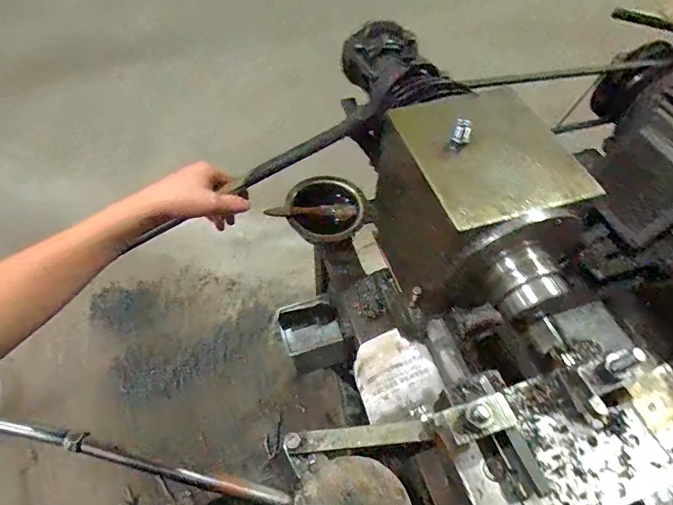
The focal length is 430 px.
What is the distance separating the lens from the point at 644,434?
0.373 meters

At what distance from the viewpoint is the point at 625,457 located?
365 mm

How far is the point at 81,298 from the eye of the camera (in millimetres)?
1348

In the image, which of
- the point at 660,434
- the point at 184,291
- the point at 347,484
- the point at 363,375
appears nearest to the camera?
the point at 347,484

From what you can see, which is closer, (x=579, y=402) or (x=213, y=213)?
(x=579, y=402)

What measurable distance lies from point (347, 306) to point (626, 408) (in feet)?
1.315

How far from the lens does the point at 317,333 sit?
71.1 centimetres

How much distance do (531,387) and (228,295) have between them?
1.220 metres

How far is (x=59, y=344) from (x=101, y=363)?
0.435 feet

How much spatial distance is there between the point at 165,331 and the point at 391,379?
104.4cm

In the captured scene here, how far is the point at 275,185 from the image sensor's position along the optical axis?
1.489 meters

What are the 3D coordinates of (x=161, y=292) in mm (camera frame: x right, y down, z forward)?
(-592, 136, 1457)

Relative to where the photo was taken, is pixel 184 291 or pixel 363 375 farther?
pixel 184 291

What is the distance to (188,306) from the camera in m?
1.465

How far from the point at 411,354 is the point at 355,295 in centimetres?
15.0

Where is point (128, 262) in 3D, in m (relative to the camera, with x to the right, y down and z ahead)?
(-0.684, 0.032, 1.412)

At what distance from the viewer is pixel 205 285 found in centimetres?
154.7

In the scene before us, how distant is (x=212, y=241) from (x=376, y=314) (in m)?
0.992

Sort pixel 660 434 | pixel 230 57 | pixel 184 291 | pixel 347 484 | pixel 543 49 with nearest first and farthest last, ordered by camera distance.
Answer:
pixel 230 57
pixel 347 484
pixel 660 434
pixel 543 49
pixel 184 291

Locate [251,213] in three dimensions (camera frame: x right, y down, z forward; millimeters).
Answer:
(-324, -149, 1645)

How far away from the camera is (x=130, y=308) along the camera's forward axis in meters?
1.406

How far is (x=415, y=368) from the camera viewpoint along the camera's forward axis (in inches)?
23.07
